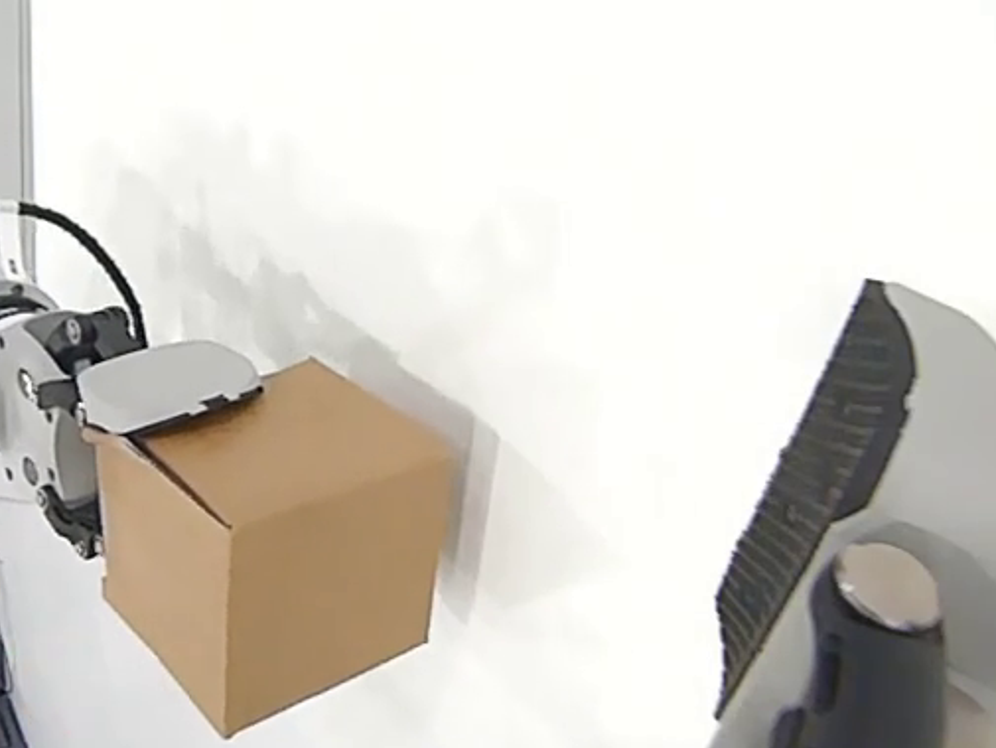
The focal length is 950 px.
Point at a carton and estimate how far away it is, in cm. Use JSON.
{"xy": [281, 541], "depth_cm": 27.1}
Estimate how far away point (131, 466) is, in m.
0.301
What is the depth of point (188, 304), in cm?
49.9
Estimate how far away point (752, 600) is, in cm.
9.0
